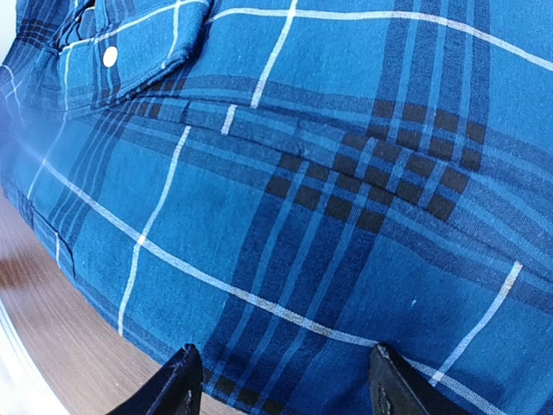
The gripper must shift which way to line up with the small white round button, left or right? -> left
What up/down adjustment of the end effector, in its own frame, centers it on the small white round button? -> up by 11.3 cm
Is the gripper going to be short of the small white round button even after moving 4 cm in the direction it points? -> yes
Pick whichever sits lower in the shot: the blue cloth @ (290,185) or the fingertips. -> the fingertips
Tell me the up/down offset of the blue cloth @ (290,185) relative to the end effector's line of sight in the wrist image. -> up by 5.4 cm
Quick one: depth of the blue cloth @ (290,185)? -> 9.9 cm
